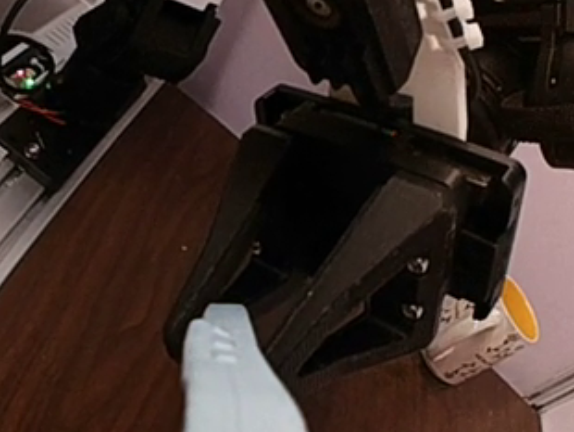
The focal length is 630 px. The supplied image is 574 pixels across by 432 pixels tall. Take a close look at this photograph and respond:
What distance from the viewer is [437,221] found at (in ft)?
0.58

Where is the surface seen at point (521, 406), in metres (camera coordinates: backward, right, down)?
(-0.831, 0.340, 0.264)

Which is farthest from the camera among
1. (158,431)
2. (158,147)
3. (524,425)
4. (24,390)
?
(524,425)

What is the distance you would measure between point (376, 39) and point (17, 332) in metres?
0.31

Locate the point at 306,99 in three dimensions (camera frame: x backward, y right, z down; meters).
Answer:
(-0.223, 0.007, -0.042)

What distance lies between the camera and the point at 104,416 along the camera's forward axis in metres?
0.38

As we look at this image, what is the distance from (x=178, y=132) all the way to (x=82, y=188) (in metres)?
0.16

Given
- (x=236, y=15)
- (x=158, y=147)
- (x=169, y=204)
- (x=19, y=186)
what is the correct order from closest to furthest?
(x=19, y=186) < (x=169, y=204) < (x=158, y=147) < (x=236, y=15)

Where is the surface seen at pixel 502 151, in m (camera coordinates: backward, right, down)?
(-0.239, 0.085, -0.027)

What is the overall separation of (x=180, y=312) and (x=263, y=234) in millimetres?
41

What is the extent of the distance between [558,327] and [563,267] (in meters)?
0.11

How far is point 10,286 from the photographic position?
38.5 cm

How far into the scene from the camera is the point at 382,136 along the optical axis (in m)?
0.20

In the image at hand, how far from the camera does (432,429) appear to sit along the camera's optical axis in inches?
24.99

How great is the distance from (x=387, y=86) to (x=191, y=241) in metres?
0.39

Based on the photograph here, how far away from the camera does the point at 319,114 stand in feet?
0.69

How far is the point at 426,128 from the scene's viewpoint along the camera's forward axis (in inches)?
7.93

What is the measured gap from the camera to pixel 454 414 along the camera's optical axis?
681 millimetres

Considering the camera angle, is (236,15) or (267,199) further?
(236,15)

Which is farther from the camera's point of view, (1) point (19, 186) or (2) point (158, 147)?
(2) point (158, 147)

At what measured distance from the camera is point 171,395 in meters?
0.43

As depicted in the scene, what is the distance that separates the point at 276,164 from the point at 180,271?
1.070 feet

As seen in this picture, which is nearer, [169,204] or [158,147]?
[169,204]
